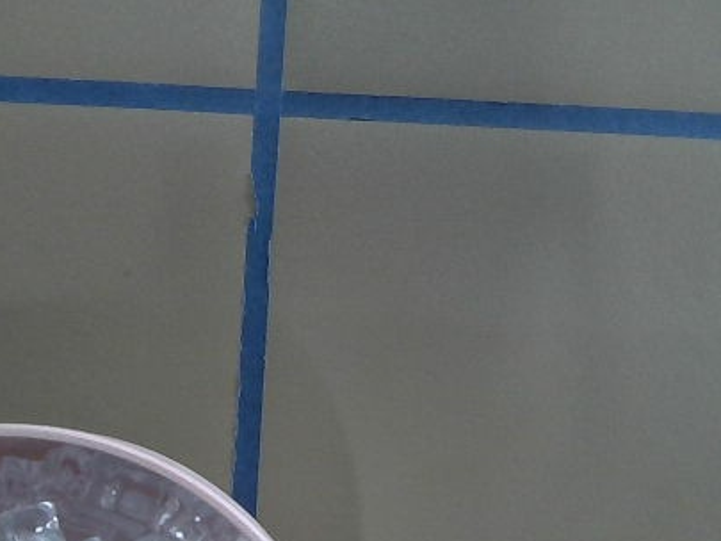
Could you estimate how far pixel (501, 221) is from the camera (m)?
Around 0.328 m
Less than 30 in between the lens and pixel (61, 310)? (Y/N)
Y
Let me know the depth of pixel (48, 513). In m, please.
Around 0.260 m
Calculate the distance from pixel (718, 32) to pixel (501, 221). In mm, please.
Around 112 mm
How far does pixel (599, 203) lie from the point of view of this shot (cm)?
Around 33.0 cm
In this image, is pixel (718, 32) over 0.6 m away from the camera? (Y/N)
N
